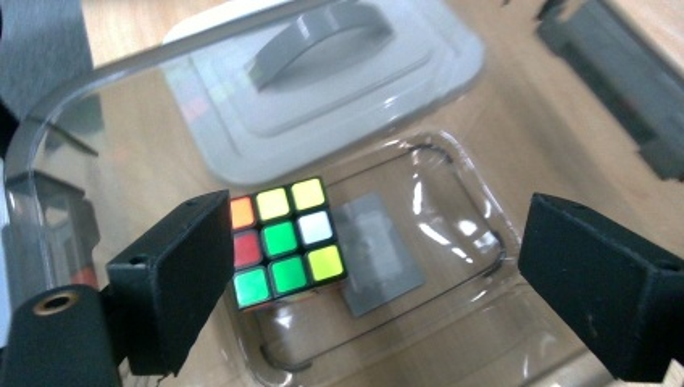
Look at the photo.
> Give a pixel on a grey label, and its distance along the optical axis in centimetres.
(x=379, y=252), 23.5 cm
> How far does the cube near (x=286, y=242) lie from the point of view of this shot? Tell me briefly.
Roughly 17.7 cm from the viewpoint.
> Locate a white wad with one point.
I'd need a view that shows the white wad, and this one doesn't.
